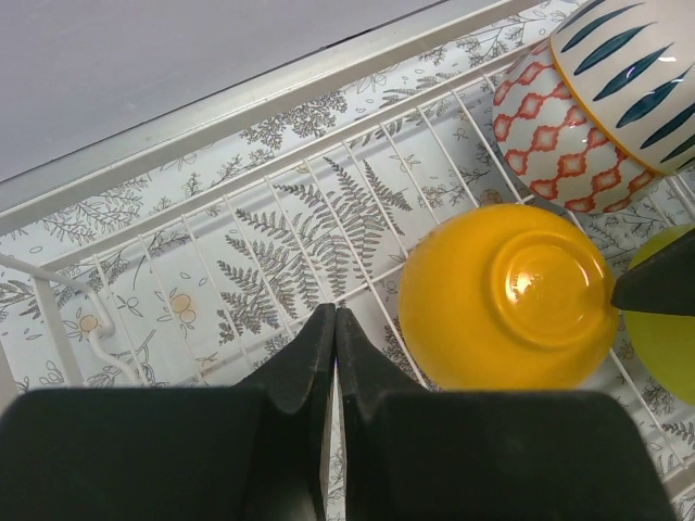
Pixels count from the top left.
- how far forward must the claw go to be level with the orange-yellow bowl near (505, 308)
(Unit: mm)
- Around 18mm forward.
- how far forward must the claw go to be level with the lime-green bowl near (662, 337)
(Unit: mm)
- Around 32mm forward.
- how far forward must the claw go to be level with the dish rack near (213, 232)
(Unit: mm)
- Around 115mm forward.
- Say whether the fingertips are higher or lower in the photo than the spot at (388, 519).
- The fingertips are higher in the photo.
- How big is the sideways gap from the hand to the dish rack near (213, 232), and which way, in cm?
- Just about 8.3cm to the left.
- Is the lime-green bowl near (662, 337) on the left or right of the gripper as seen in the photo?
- For the lime-green bowl near (662, 337), it's right.
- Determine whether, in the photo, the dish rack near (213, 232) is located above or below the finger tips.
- In the photo, the dish rack near (213, 232) is above the finger tips.
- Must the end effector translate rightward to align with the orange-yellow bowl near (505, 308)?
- yes
